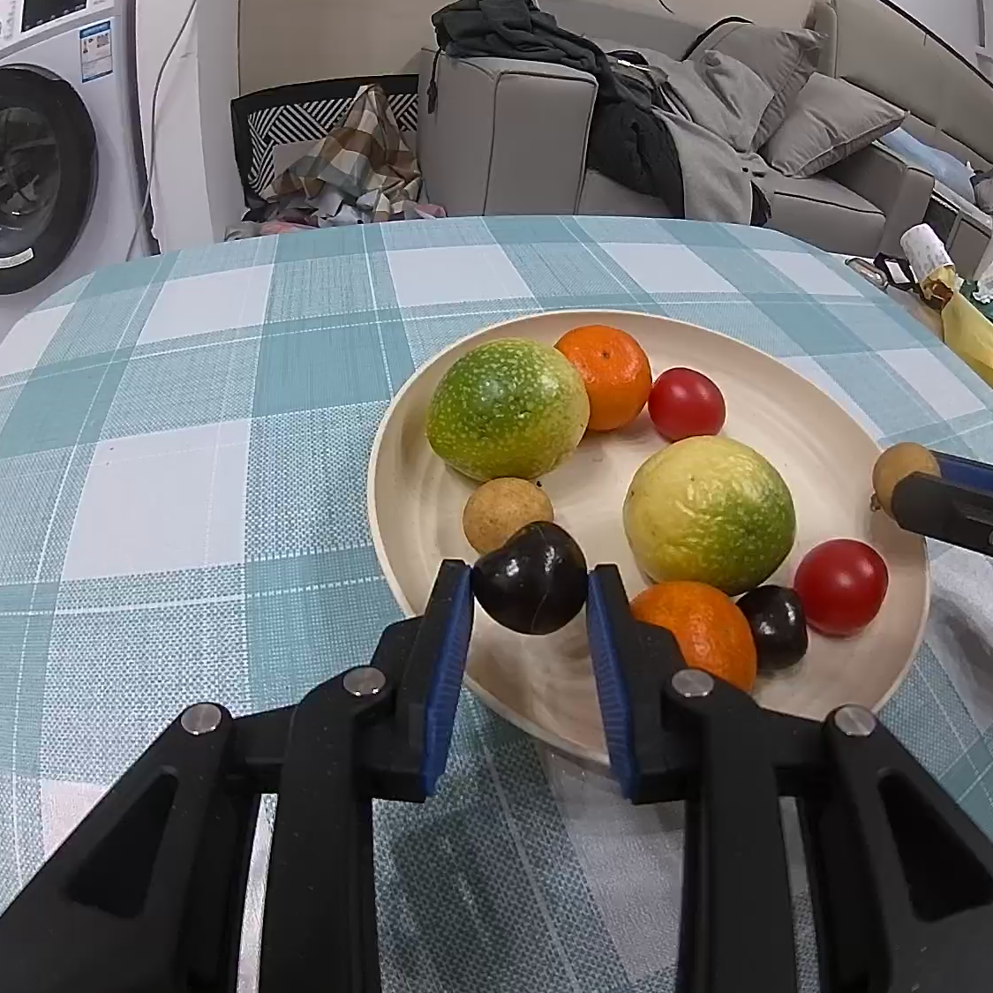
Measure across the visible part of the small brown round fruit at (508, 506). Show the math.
Real size ≈ 2.6 cm
Opposite edges: (463, 529), (542, 490)
Apparent size = sqrt((542 - 463)^2 + (529 - 490)^2) = 88 px
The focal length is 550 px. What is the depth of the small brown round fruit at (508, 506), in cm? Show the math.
Distance = focal length * real size / apparent size = 550 * 2.6 / 88 = 16.2 cm
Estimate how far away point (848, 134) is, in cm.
111.6
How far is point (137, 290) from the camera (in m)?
0.273
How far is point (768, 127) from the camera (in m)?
1.134
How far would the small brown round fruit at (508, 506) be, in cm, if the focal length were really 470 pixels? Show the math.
Distance = focal length * real size / apparent size = 470 * 2.6 / 88 = 13.9 cm
